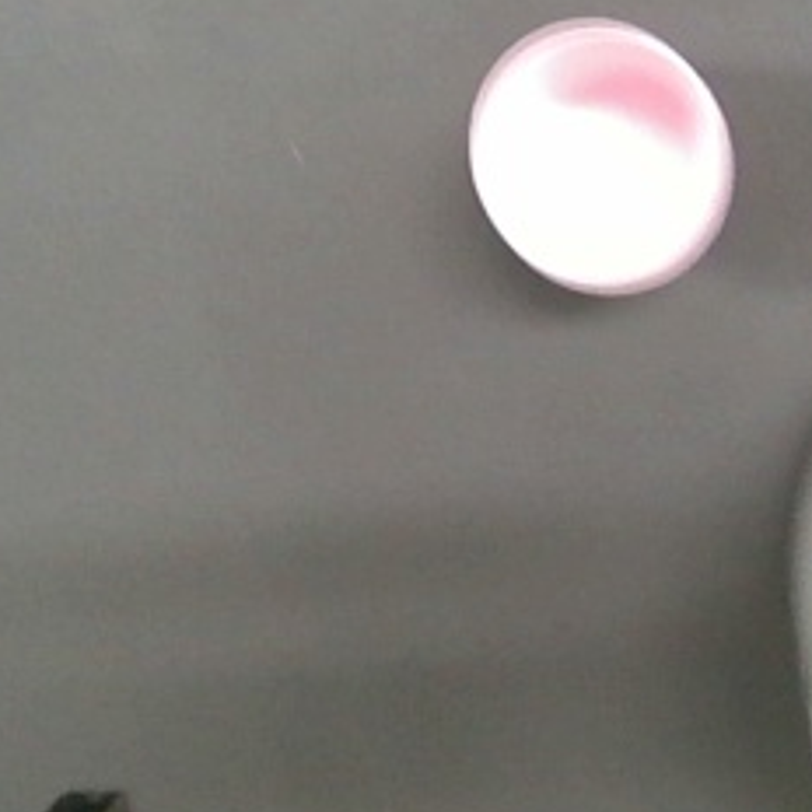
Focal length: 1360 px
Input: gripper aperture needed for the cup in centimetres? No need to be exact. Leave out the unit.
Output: 8
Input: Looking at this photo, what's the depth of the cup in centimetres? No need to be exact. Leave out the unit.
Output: 46
